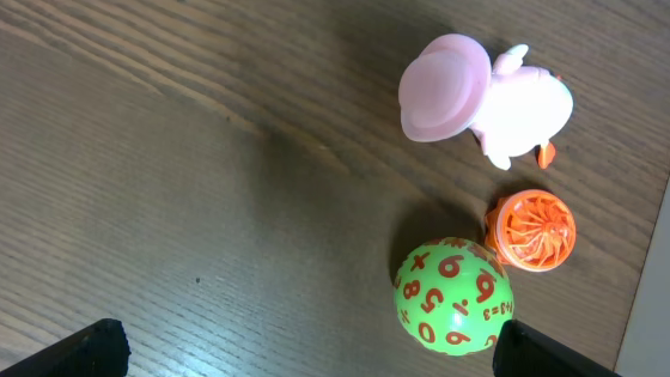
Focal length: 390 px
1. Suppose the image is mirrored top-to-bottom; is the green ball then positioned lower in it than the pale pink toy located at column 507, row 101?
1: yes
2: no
2
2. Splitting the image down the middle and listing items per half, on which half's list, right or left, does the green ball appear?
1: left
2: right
2
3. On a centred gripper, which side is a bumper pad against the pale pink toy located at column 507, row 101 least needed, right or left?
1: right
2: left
2
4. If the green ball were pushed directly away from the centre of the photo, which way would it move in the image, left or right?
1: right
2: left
1
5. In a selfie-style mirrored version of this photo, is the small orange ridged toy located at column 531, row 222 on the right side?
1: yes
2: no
2
